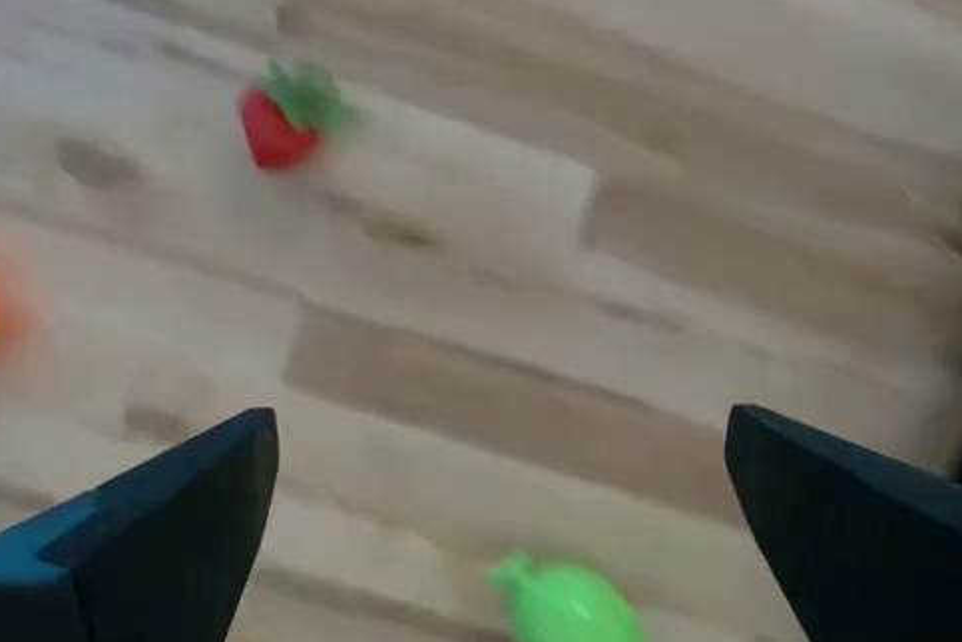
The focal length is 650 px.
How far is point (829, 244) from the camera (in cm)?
25.7
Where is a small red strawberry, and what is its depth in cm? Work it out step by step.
Pixel: (291, 108)
Endpoints: (250, 145), (328, 77)
Apparent span = √((328 − 250)² + (145 − 77)²) = 103 px
Actual span ≈ 4.1 cm
Distance from the camera = focal length × actual span ÷ apparent span = 650 × 4.1 ÷ 103 = 25.9 cm
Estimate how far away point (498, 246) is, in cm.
26.7
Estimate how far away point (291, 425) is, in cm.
28.9
